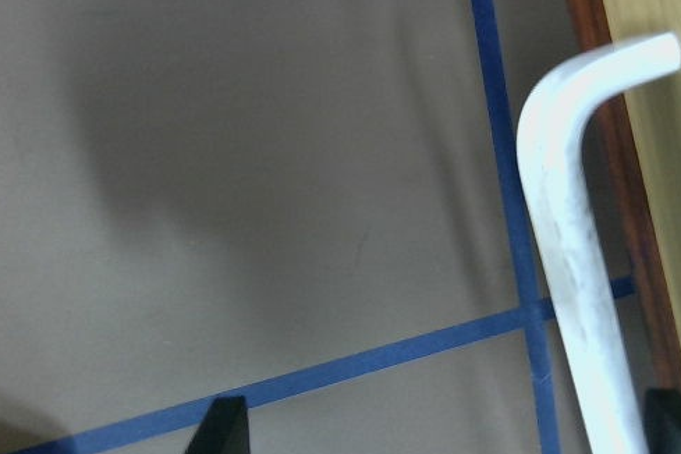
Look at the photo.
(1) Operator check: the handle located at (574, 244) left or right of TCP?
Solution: right
